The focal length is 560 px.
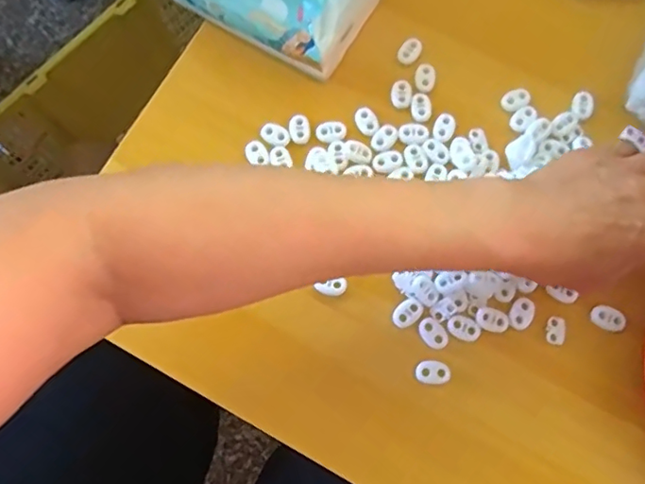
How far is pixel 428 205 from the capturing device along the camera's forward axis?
0.964ft

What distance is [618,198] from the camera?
12.46 inches

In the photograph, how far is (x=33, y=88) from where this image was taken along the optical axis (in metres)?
0.76

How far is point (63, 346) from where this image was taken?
0.846 ft

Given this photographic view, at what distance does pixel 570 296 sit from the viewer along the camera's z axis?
0.38m

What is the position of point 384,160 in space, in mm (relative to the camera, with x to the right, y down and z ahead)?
(46, -60, 405)

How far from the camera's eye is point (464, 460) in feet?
1.15

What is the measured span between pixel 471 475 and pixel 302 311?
5.94 inches

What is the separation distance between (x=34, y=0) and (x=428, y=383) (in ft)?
3.48

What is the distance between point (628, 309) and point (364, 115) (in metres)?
0.23

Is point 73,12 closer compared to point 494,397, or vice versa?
point 494,397

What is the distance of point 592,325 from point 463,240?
5.60 inches

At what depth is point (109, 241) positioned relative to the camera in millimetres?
241

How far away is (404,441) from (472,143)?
0.22 m

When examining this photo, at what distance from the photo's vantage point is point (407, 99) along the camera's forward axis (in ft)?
1.36

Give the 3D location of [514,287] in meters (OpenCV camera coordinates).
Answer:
(0.132, 0.031, 0.376)

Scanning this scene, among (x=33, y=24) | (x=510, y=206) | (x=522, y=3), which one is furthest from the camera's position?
(x=33, y=24)

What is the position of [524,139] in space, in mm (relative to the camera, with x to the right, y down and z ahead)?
(143, -72, 387)

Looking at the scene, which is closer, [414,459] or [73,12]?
[414,459]

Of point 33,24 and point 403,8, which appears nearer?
point 403,8

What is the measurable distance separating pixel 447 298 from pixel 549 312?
0.07 m

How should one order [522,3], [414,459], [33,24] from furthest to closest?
[33,24]
[522,3]
[414,459]

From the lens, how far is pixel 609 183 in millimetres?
322
